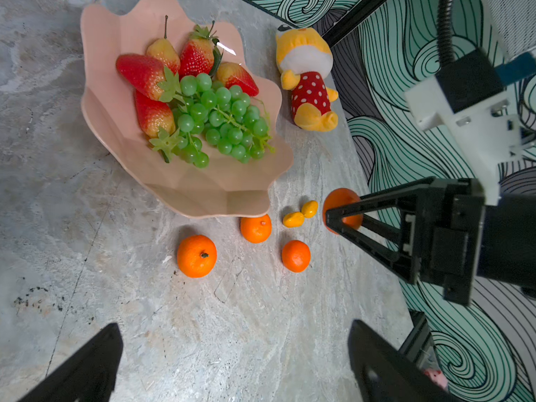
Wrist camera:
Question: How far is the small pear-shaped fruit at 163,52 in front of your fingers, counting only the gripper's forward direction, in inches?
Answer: 9.3 in.

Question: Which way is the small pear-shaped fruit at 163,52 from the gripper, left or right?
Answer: Left.

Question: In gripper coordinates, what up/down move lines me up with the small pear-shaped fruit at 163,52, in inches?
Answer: Up: 4.1 in.

